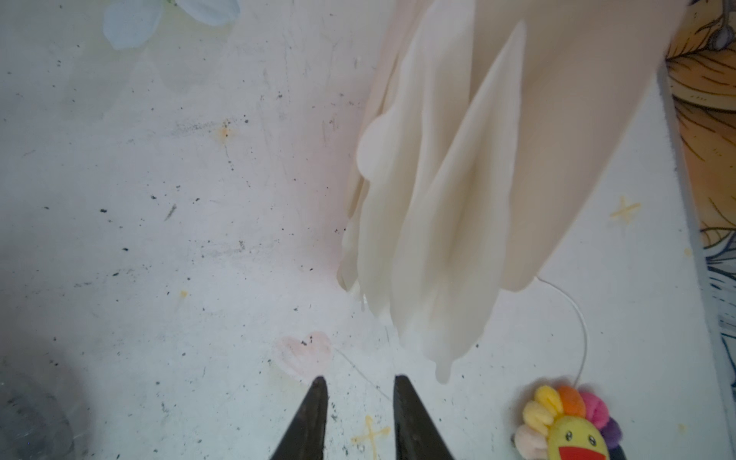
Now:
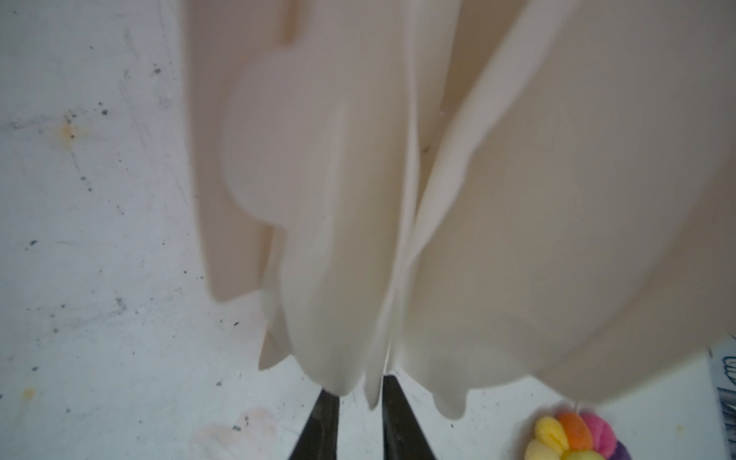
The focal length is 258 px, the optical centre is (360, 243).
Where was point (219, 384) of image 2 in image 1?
[295, 309]
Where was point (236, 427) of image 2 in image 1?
[303, 342]
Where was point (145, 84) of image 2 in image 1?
[271, 104]
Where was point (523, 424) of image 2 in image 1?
[524, 389]
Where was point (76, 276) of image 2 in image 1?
[218, 223]
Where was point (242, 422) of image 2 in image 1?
[307, 339]
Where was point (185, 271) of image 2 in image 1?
[283, 229]
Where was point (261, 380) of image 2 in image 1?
[324, 312]
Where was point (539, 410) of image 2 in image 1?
[540, 380]
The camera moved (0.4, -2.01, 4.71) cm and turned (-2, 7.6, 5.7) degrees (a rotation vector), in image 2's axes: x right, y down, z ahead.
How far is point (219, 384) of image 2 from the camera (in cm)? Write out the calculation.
Match in image 1: (295, 309)
Lens distortion: small, but non-square pixels can throw off triangulation
Estimated depth ≈ 11.9 cm
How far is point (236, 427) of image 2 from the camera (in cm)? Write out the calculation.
Match in image 1: (303, 342)
Lens distortion: small, but non-square pixels can throw off triangulation
Estimated depth ≈ 12.0 cm
